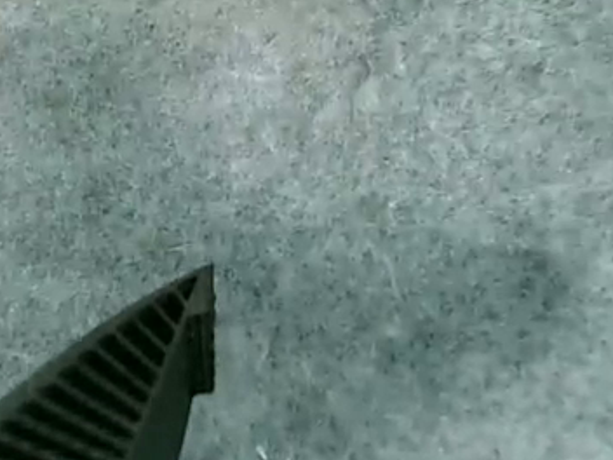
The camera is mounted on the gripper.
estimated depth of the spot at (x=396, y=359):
15.7 centimetres
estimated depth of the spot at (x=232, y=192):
18.0 centimetres
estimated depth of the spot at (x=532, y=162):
16.1 centimetres
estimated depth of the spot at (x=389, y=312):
16.0 centimetres
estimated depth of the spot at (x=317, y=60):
18.2 centimetres
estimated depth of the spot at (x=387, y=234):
16.5 centimetres
